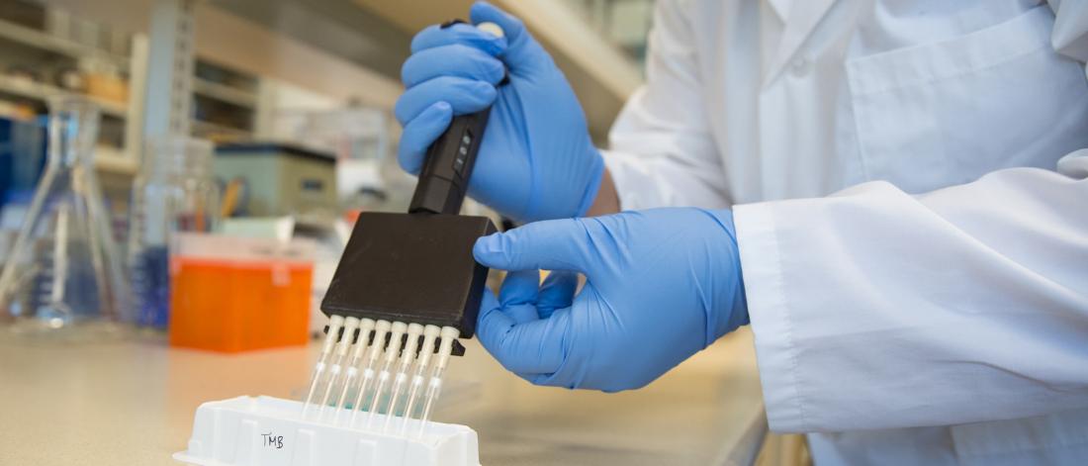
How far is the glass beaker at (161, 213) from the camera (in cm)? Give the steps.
Edges: (180, 136), (163, 330)
Physical span ≈ 30.1 cm
Span in the image = √((180 - 163)² + (330 - 136)²) = 195 px
Focal length ≈ 730 px
Depth = focal length · physical span / span in the image = 730 · 30.1 / 195 = 112.7 cm
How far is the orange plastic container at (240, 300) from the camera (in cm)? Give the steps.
Edges: (169, 293), (312, 293)
Physical span ≈ 18.8 cm
Span in the image = 312 - 169 = 143 px
Depth = focal length · physical span / span in the image = 730 · 18.8 / 143 = 96.0 cm
